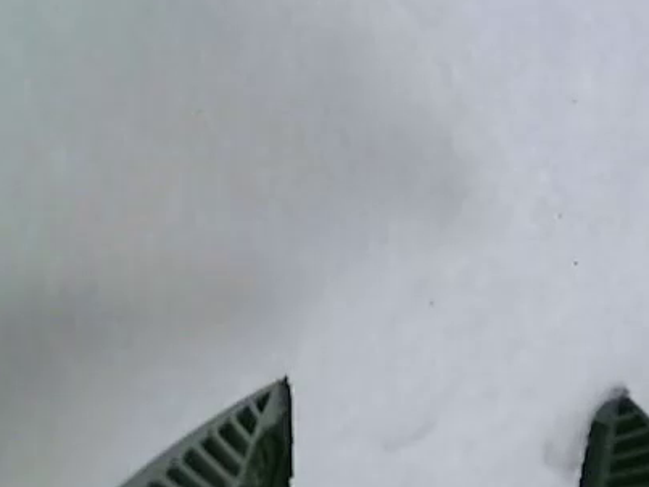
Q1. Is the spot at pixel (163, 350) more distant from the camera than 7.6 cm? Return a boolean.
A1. true

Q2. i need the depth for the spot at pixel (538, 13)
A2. 18.0 cm

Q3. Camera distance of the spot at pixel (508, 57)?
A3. 17.8 cm

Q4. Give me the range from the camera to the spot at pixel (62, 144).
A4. 16.9 cm

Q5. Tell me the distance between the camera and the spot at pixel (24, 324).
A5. 16.5 cm

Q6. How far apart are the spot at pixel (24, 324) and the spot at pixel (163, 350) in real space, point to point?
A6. 3.1 cm

